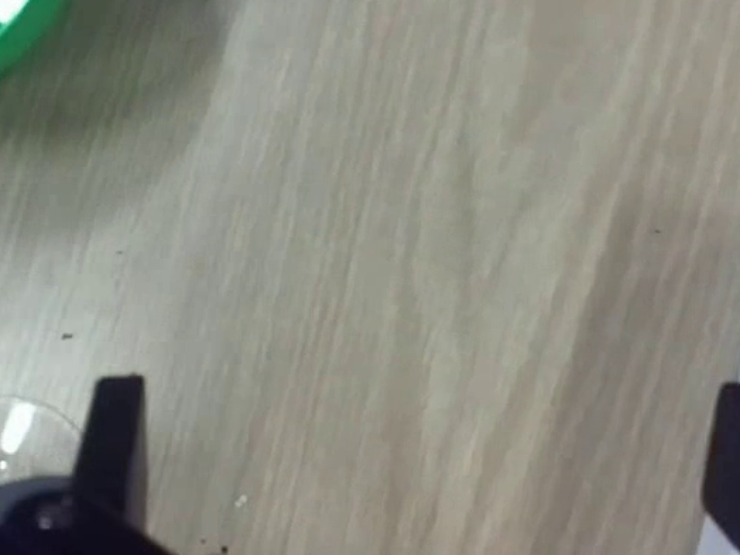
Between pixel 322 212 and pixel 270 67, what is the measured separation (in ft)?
0.19

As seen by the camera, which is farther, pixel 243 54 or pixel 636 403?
pixel 243 54

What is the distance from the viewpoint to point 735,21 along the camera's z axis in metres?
0.35

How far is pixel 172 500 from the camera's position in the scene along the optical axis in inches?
13.75

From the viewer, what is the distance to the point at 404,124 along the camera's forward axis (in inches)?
14.07

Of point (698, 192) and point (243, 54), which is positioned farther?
point (243, 54)

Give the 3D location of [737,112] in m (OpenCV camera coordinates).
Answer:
(0.114, -0.052, 0.344)

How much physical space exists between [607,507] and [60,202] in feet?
0.71

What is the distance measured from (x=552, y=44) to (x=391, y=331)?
0.11 m

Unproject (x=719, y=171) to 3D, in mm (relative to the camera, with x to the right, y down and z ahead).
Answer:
(108, -33, 341)

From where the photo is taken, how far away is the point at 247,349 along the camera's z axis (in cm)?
35.3

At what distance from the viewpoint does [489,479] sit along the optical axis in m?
0.33

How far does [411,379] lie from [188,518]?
90 mm

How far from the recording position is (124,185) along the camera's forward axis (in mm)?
371

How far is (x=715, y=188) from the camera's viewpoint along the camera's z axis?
0.34m

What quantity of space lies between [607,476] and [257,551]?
114mm

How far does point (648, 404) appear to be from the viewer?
330 mm

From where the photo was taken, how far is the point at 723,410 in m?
0.16

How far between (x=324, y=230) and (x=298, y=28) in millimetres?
74

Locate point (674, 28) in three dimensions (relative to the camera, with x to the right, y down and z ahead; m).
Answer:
(0.097, -0.080, 0.351)
